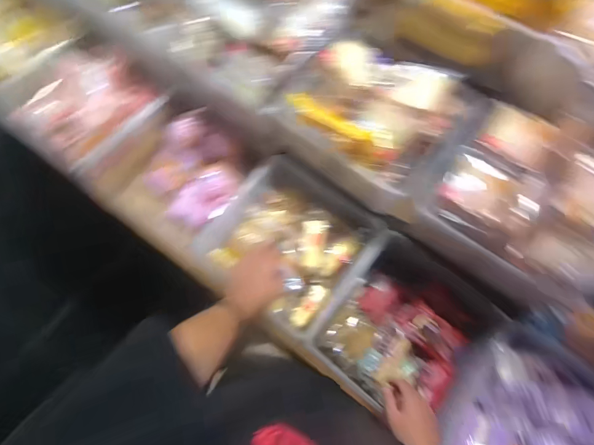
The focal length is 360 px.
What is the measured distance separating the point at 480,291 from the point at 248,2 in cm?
71.5

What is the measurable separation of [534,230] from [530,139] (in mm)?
179

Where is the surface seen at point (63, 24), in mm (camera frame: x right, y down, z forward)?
(-647, -547, 993)

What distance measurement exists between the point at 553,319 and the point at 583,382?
0.563ft

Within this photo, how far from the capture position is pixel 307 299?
808mm

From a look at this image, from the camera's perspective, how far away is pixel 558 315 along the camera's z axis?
25.87 inches

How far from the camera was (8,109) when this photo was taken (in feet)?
2.876

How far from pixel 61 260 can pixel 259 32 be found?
5.533ft

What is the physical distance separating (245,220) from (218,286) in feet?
0.528

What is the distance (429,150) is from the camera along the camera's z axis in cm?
68.5

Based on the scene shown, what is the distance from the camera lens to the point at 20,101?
34.97 inches

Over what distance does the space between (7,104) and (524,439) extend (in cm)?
133.6

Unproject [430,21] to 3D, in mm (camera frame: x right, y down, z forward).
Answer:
(247, -374, 666)

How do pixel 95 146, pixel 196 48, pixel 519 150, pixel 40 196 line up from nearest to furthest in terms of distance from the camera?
1. pixel 519 150
2. pixel 196 48
3. pixel 95 146
4. pixel 40 196

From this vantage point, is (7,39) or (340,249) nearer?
(340,249)

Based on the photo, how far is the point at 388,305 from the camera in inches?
31.37

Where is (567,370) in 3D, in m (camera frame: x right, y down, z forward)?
(0.538, 0.295, 0.713)

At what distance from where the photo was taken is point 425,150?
690 millimetres

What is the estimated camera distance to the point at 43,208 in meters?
1.807

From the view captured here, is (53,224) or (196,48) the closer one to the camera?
(196,48)

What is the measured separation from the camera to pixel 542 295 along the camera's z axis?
65.6cm

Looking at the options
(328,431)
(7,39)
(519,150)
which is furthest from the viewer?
(7,39)

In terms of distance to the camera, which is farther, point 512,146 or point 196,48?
point 196,48
